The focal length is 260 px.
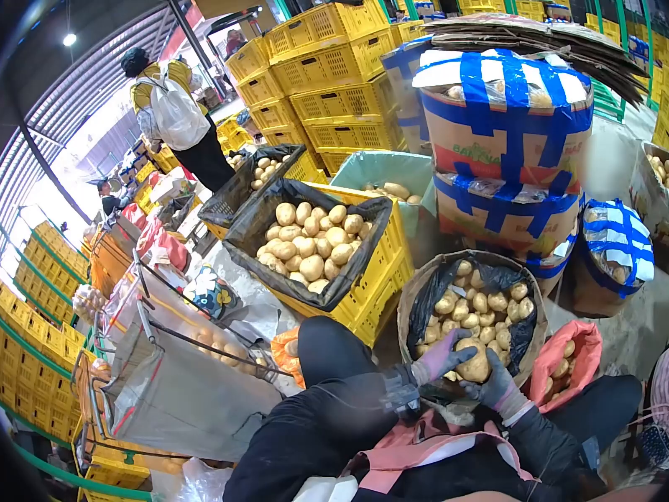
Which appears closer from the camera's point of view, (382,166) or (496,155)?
(496,155)

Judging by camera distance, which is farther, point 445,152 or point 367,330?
point 367,330

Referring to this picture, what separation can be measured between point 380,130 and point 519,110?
1.01 metres

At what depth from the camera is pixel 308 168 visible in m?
1.44

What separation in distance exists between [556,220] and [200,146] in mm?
1792

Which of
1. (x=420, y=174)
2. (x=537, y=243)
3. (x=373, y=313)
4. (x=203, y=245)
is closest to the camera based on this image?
(x=537, y=243)

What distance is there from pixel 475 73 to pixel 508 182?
301 mm

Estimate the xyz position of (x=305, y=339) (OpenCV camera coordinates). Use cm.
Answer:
(-6.1, 18.4, 51.4)

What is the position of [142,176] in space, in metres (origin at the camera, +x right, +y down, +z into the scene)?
(-3.495, -1.307, 3.522)

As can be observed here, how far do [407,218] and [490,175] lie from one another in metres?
0.40

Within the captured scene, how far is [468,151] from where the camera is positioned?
51.3cm

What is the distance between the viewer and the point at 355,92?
113.2 centimetres

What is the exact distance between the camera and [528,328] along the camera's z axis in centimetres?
60.0

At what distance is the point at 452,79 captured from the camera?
42.0 centimetres

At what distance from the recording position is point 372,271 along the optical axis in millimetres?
821

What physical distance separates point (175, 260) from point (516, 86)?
7.341 ft

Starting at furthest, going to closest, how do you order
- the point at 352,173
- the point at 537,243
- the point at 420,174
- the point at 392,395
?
the point at 352,173 → the point at 420,174 → the point at 537,243 → the point at 392,395

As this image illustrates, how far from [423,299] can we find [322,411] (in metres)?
0.56

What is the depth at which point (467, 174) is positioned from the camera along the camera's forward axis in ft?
1.96

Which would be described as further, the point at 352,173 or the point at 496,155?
the point at 352,173

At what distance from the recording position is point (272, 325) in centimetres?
123.2

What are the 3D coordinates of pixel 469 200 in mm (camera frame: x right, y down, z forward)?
(359, -134, 612)

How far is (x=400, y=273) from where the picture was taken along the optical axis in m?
0.99
